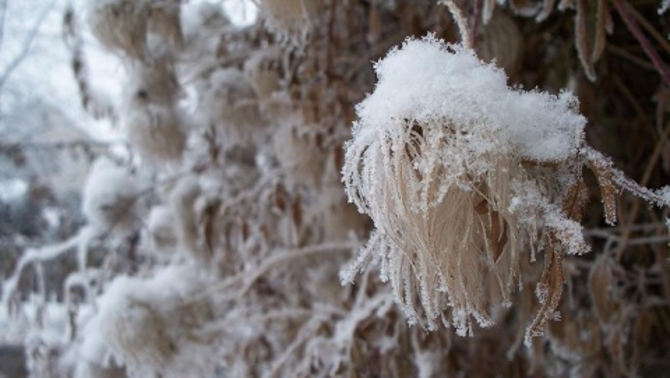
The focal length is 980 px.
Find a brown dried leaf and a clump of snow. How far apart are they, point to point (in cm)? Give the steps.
Brown dried leaf: at (547, 292), depth ≈ 21.3 cm
Clump of snow: at (469, 101), depth ≈ 20.0 cm
Difference across the image ≈ 4.5 cm
Depth difference = 21.3 - 20.0 = 1.3 cm
Distance = √(difference across the image² + depth difference²) = √(4.5² + 1.3²) = 4.7 cm
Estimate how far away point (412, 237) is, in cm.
20.3
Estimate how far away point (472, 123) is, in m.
0.20
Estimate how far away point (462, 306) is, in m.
0.21
